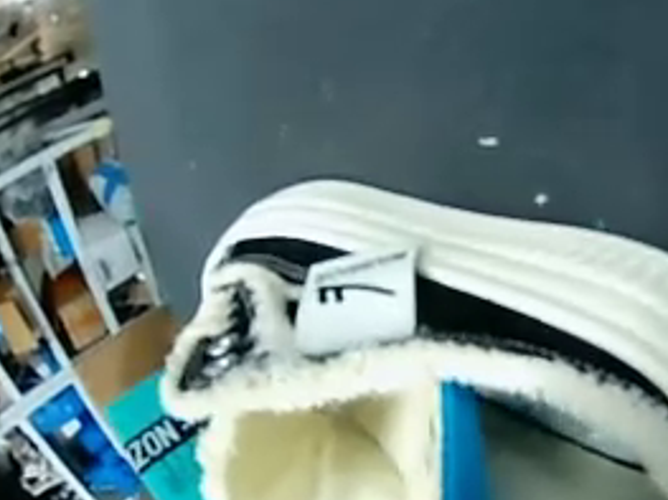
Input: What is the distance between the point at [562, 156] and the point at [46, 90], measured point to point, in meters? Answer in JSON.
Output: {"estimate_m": 2.959}
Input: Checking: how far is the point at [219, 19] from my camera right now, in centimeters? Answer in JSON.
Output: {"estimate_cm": 25.0}
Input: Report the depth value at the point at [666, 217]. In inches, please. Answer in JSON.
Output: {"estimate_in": 4.4}
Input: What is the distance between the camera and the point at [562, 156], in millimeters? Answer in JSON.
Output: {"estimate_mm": 131}
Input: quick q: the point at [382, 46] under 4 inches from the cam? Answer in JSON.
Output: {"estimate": false}
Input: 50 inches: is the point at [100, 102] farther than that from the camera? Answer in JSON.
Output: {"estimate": true}
